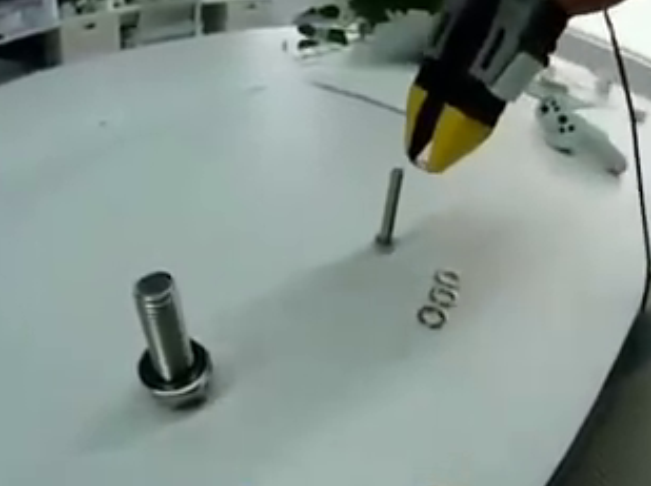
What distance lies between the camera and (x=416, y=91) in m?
0.279

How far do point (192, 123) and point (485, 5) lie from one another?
0.386 m

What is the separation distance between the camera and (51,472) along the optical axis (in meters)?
0.161

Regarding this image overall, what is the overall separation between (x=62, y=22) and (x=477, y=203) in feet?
9.476

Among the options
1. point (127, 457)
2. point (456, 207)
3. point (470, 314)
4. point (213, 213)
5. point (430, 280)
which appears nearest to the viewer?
point (127, 457)

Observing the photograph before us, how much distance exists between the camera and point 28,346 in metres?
0.222

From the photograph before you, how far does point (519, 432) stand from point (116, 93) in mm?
714

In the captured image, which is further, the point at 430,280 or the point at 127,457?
the point at 430,280

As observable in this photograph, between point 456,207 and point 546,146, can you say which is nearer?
point 456,207

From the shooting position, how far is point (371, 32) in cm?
87.9

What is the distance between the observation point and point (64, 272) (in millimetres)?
279

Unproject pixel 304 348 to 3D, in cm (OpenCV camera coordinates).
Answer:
(-1.2, 5.8, 24.1)

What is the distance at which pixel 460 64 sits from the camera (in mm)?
261

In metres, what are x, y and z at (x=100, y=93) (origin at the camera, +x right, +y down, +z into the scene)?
(-0.371, -0.259, 0.650)

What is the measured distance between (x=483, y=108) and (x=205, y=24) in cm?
325.8

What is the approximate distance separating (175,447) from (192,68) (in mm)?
746

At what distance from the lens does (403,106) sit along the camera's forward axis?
2.052ft

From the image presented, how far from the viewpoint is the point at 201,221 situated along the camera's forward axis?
0.337 m

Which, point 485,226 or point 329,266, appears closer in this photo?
point 329,266

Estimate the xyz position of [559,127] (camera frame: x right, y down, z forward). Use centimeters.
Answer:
(33.3, -17.6, 56.8)

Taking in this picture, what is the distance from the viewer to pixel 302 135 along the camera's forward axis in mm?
496

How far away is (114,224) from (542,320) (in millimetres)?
328

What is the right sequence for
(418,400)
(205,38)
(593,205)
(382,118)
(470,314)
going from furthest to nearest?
1. (205,38)
2. (382,118)
3. (593,205)
4. (470,314)
5. (418,400)
